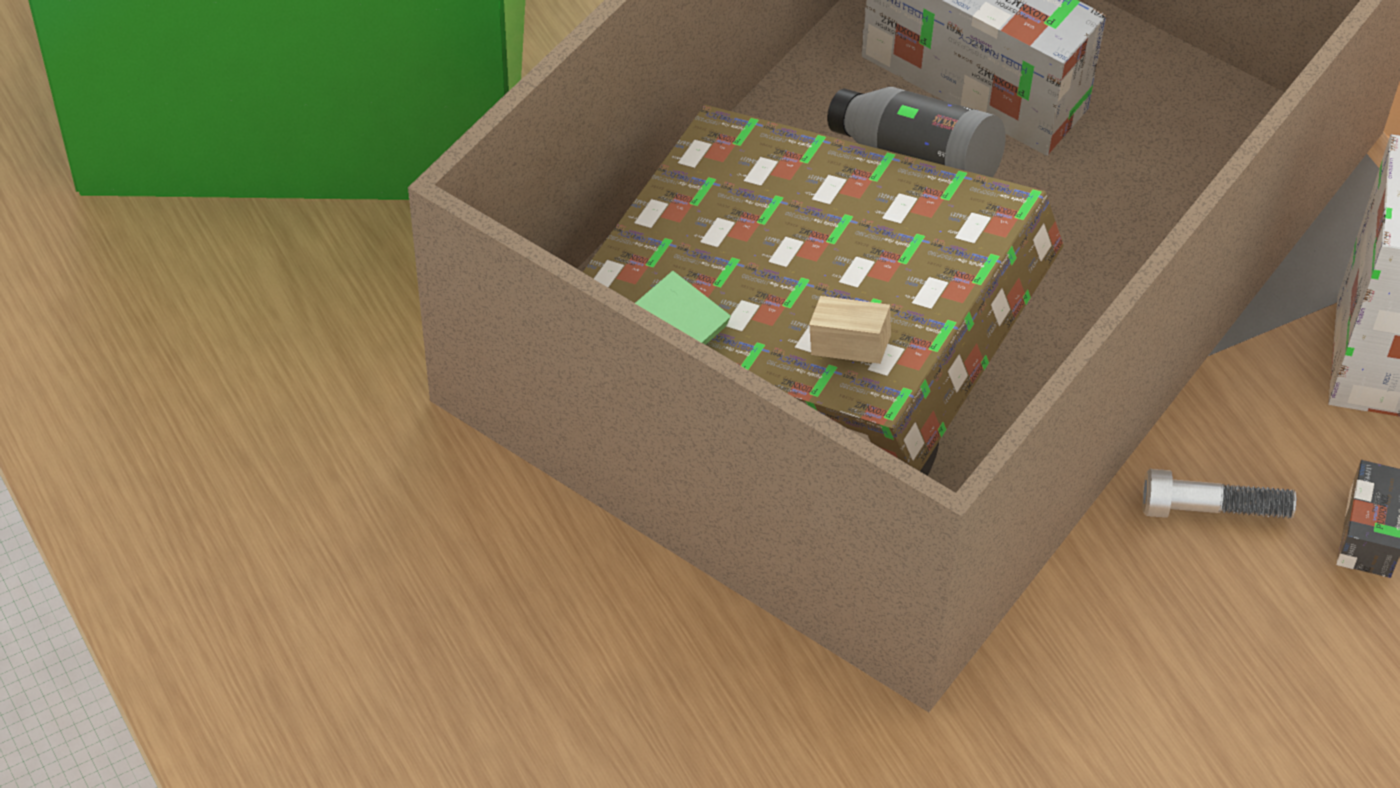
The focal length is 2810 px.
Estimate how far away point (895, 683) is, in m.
1.747
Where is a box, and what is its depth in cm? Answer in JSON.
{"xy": [840, 239], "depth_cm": 178.9}
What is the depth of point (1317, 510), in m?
1.841
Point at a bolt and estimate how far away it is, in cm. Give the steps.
Position in the image: (1212, 497)
Edges: (1143, 491), (1295, 504)
Apparent size = √((1295 − 1143)² + (504 − 491)²) = 153 px
Physical size ≈ 9.9 cm
Distance from the camera = focal length × physical size ÷ apparent size = 2810 × 9.9 ÷ 153 = 181.8 cm
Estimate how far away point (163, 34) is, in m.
1.847
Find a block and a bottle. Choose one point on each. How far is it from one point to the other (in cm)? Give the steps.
Block: at (850, 329), depth ≈ 169.5 cm
Bottle: at (920, 128), depth ≈ 180.7 cm
Offset across the image ≈ 14.1 cm
Depth offset = 180.7 − 169.5 = 11.2 cm
Distance = √(offset across the image² + depth offset²) = √(14.1² + 11.2²) = 18.0 cm
